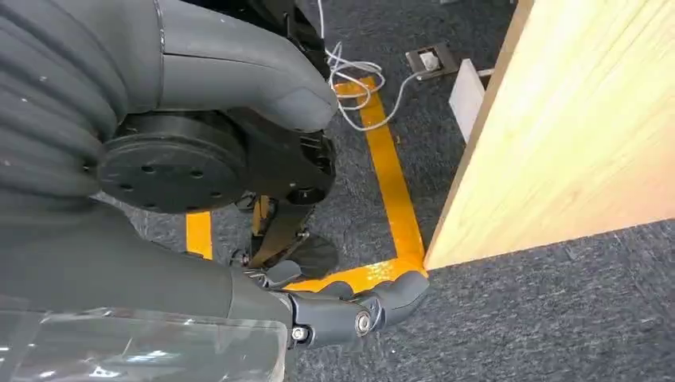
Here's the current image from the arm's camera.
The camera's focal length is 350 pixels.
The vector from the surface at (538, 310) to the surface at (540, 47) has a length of 67.7 cm.
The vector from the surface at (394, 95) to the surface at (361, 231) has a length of 46.4 cm.
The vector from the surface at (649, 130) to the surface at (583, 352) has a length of 53.2 cm.
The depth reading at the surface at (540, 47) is 23.4 cm.
